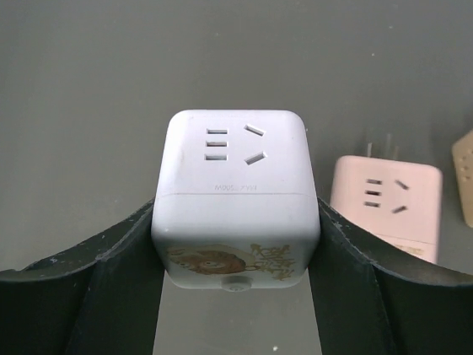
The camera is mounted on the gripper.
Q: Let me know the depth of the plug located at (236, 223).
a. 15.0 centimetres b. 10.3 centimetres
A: b. 10.3 centimetres
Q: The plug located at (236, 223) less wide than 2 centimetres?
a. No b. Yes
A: a. No
